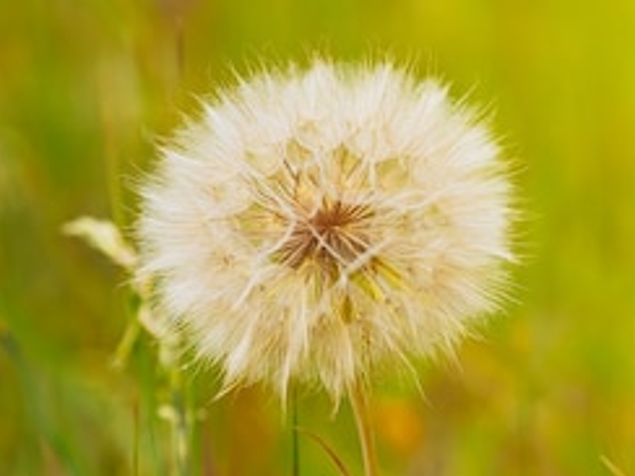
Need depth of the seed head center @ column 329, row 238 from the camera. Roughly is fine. 514 millimeters
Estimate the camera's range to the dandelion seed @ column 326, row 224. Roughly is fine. 516 millimeters
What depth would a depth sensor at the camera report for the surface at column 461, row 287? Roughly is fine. 522 millimeters
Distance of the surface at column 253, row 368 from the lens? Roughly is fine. 513 millimeters
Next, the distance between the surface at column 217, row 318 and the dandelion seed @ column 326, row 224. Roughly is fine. 29 millimeters
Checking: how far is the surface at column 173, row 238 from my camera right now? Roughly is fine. 531 millimeters
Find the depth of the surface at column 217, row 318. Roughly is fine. 520 millimeters
